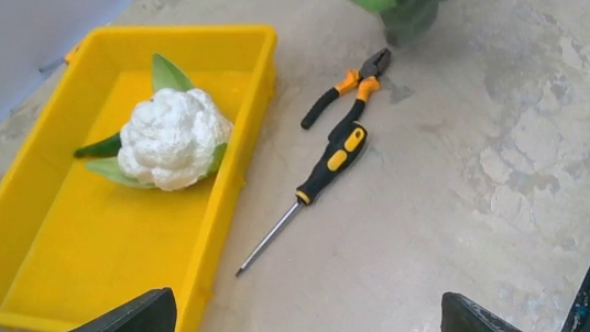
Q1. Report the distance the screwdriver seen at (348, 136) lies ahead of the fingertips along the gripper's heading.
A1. 0.314 m.

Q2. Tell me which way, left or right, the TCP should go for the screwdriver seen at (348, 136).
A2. Right.

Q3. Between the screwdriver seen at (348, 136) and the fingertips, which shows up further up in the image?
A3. The screwdriver seen at (348, 136).

